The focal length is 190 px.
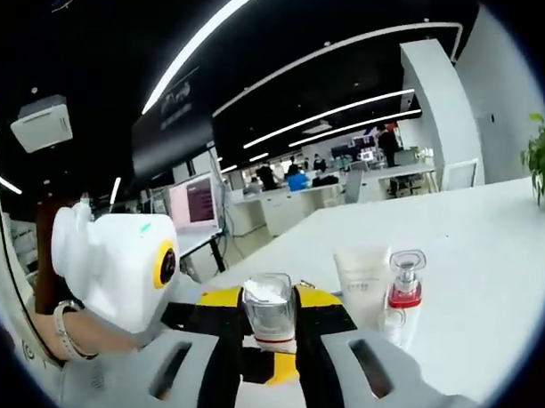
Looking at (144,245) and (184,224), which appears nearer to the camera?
(144,245)

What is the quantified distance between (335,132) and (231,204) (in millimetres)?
3346

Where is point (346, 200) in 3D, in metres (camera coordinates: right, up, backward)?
(0.909, 0.044, -2.186)

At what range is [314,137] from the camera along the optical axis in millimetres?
4849

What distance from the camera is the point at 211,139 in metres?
0.564

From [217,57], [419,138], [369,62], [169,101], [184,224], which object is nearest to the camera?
[169,101]

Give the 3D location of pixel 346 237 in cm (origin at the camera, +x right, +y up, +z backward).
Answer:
(27.5, -12.5, -65.4)

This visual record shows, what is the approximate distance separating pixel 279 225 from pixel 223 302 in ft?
9.885

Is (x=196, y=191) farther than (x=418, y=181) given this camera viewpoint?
No

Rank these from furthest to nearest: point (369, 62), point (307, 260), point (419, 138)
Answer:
1. point (419, 138)
2. point (369, 62)
3. point (307, 260)

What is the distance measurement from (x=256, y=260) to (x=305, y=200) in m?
2.178

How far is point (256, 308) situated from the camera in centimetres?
9.9

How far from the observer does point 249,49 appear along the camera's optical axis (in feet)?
6.415

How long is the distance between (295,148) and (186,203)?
4699mm

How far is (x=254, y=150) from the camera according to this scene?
5.117 meters

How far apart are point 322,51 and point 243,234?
3.695 m

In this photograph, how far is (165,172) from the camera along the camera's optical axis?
0.729 metres

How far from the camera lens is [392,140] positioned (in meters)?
3.384

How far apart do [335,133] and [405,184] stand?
2.512 metres

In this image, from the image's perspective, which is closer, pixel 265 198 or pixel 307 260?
pixel 307 260

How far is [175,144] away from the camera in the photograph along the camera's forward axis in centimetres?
64.1

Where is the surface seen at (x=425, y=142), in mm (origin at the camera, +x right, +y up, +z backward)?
(3856, 1549, -3405)

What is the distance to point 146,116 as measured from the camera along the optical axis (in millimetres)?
718
